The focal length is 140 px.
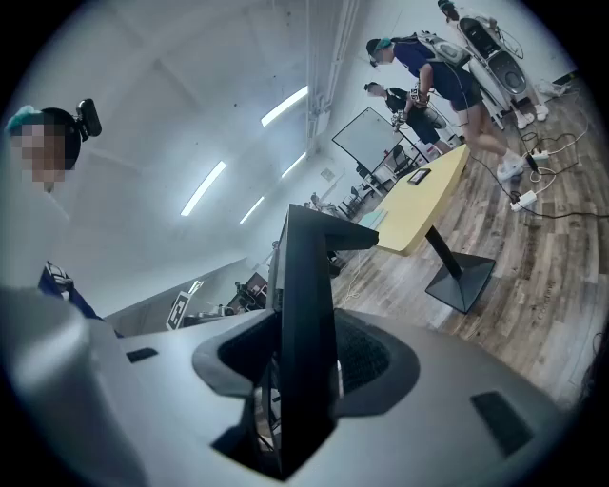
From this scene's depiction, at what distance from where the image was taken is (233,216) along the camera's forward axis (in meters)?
4.655

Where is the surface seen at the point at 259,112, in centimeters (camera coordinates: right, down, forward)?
(-100.5, -288.4, 250.4)

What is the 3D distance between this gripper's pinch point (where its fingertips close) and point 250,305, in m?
5.524

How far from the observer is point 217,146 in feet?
8.051

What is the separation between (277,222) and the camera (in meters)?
5.470

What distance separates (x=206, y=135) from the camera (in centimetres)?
209.3

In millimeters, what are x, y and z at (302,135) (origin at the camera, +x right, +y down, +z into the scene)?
(-70, -3625, 4276)

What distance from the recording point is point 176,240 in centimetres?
302.8

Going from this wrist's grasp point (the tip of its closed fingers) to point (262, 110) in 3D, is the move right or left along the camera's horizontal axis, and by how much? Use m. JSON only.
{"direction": "left", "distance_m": 0.941}

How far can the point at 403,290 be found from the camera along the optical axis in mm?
1097

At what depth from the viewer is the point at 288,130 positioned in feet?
11.995

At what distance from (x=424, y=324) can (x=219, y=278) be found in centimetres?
639.0

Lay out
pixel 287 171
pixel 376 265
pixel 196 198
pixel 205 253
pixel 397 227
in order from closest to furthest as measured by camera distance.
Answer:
pixel 397 227 → pixel 376 265 → pixel 196 198 → pixel 205 253 → pixel 287 171

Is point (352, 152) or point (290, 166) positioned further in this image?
point (290, 166)

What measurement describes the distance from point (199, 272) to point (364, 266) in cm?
406.3

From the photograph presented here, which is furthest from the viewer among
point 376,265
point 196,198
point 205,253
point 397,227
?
point 205,253

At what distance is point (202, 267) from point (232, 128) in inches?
144.58

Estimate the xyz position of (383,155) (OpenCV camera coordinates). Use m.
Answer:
(1.402, -1.526, 2.147)

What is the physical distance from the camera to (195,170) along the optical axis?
2.423 metres

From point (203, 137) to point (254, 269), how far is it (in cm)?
461.6

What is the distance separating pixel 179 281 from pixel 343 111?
20.363 ft

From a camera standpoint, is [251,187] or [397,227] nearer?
[397,227]

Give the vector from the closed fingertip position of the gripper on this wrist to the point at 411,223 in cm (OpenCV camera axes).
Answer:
(39.8, -11.9, 34.4)

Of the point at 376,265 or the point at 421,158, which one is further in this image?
the point at 421,158

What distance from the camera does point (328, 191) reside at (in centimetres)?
541.0

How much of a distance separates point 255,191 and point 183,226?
259.9 centimetres

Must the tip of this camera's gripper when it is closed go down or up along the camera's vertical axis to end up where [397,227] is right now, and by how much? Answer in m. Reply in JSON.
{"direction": "up", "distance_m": 0.108}
